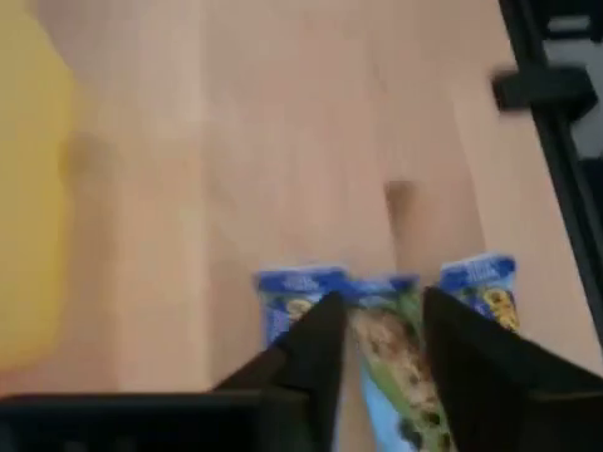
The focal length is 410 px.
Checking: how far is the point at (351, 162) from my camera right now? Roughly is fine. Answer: 0.23 metres
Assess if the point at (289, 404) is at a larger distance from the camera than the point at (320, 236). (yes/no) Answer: No
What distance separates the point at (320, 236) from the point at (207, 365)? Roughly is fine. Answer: 0.09 metres
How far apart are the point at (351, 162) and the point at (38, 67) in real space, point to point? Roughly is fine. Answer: 0.17 metres
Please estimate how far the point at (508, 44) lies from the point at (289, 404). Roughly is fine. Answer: 0.28 metres
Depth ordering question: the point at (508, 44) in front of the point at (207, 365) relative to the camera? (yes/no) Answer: No
